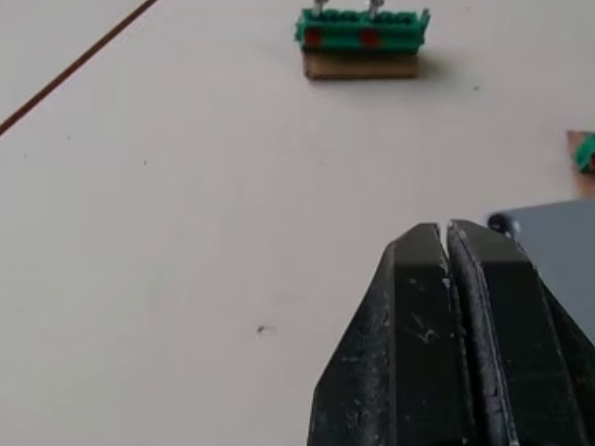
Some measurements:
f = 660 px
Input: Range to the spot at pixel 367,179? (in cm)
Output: Its depth is about 22.0 cm.
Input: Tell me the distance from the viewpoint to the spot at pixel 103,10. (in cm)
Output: That's 24.2 cm.
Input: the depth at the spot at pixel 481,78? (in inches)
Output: It's roughly 9.8 in from the lens.
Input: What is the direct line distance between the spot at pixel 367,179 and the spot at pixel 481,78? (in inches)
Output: I get 2.8 in.
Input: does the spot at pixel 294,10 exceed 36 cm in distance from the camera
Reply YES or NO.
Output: NO
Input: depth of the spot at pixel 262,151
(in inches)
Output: I'd estimate 8.7 in.
